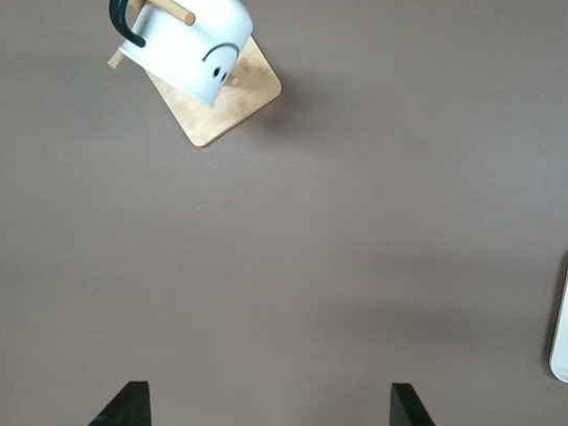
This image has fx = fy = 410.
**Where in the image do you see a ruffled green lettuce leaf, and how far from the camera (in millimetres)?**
I can't see the ruffled green lettuce leaf here.

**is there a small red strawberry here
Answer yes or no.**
no

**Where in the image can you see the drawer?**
I can't see the drawer here.

